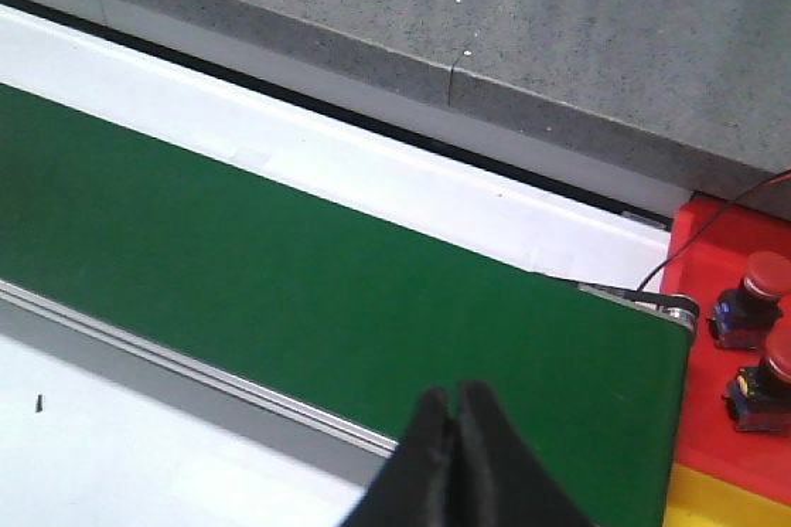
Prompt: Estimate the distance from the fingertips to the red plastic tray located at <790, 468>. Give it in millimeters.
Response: 429 millimeters.

